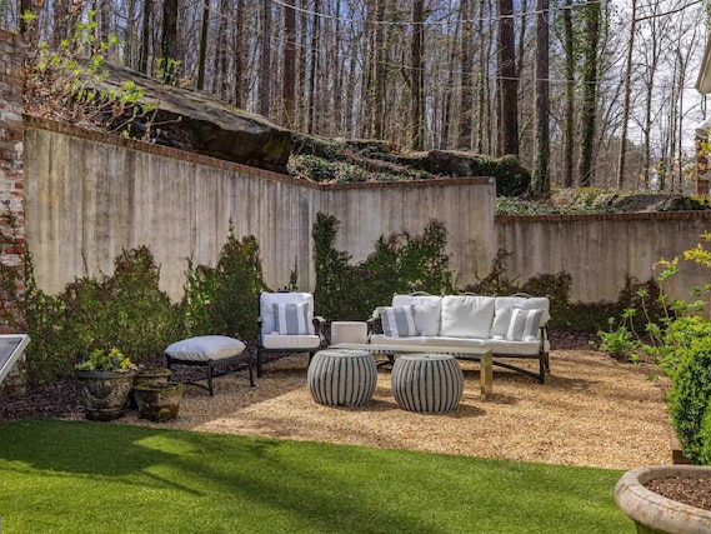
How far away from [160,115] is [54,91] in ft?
7.59

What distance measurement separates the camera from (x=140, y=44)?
68.5 feet

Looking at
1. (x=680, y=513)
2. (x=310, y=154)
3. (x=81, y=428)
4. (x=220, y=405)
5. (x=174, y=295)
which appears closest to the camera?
(x=680, y=513)

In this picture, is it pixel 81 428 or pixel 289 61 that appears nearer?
pixel 81 428

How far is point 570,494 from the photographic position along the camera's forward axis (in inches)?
142

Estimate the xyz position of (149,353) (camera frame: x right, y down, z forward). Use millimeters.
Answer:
(-2062, 862, 7146)

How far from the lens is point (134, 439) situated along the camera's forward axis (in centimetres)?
471

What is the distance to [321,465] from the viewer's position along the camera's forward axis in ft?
13.6

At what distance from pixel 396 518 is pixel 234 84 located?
18.0m

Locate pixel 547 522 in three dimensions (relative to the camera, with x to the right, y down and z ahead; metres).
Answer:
(0.87, 1.15, 3.21)

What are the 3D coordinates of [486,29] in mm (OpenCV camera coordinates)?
(3968, -7179, 21561)

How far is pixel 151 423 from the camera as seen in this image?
5265mm

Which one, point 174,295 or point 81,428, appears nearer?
point 81,428

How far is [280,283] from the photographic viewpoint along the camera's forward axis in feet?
32.2

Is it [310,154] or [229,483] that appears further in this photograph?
[310,154]

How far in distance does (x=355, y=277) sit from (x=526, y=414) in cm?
535

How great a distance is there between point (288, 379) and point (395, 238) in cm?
383

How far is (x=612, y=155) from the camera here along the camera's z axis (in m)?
25.4

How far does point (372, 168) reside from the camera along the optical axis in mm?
14210

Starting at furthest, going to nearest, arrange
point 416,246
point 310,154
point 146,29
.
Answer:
1. point 146,29
2. point 310,154
3. point 416,246

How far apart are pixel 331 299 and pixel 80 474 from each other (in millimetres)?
6944

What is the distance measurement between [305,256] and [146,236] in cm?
362

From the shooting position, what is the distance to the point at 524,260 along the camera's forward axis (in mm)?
10216
